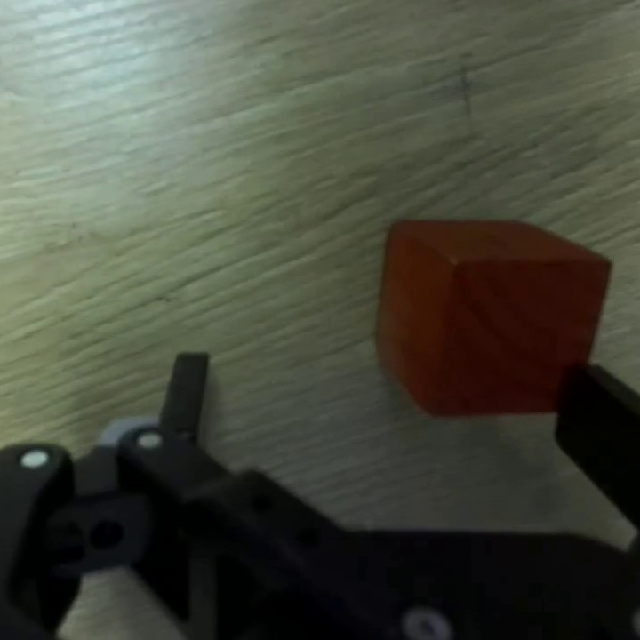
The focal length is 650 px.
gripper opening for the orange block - 53 mm
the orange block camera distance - 144 mm
